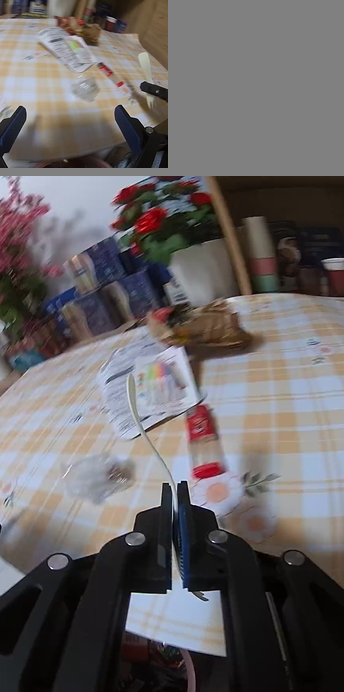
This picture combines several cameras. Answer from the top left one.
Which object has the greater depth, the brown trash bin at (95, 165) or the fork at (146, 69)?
As for the brown trash bin at (95, 165) and the fork at (146, 69), the farther away is the brown trash bin.

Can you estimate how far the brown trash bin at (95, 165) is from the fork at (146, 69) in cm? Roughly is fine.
A string stretched from the fork at (146, 69) to the brown trash bin at (95, 165) would measure 28 cm.

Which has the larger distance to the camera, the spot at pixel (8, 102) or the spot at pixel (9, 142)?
Between the spot at pixel (9, 142) and the spot at pixel (8, 102), the one that lies farther from the camera is the spot at pixel (8, 102).

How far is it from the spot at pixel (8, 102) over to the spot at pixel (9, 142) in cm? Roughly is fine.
The 3D distance between the spot at pixel (8, 102) and the spot at pixel (9, 142) comes to 10 cm.

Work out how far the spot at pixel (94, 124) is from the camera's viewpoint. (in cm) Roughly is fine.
Looking through the camera, the spot at pixel (94, 124) is about 17 cm away.

